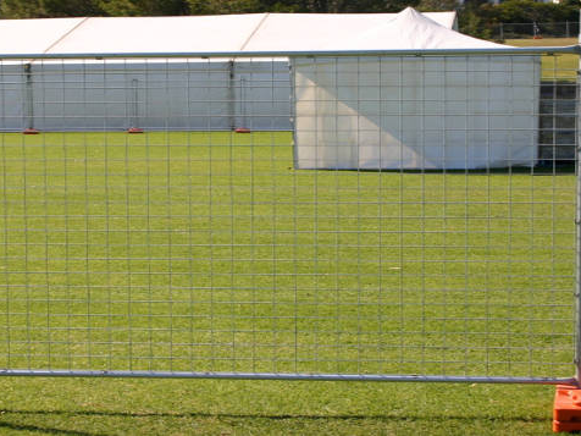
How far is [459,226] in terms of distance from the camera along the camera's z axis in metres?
12.2

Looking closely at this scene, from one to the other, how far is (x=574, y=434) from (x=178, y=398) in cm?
189

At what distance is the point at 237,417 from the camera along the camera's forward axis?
5357mm

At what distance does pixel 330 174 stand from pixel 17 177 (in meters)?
5.01

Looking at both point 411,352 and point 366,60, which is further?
point 366,60

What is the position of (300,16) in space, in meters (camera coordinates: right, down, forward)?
(0.29, -5.75, 32.11)

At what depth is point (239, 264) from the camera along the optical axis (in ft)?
31.7

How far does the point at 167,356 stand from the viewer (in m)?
6.43

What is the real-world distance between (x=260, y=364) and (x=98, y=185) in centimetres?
1011

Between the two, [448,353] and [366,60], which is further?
[366,60]

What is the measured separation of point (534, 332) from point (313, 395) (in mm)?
1976

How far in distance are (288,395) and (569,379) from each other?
1.37m

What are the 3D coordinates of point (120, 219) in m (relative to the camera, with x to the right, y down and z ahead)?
(-1.91, 0.01, 12.45)

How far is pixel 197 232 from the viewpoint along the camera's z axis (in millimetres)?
11398

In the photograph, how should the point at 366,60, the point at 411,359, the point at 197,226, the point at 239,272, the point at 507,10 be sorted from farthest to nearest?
the point at 507,10 > the point at 366,60 > the point at 197,226 > the point at 239,272 > the point at 411,359

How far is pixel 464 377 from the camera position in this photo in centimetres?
531

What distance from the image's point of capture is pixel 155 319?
7.40m

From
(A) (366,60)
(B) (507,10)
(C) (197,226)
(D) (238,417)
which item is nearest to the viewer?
(D) (238,417)

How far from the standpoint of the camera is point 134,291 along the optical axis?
8.40 meters

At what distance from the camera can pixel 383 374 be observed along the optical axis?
5922mm

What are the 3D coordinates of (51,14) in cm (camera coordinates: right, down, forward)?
(-1430, -1225, 6627)

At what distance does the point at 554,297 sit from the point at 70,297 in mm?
3562

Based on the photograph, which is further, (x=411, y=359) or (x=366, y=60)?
(x=366, y=60)
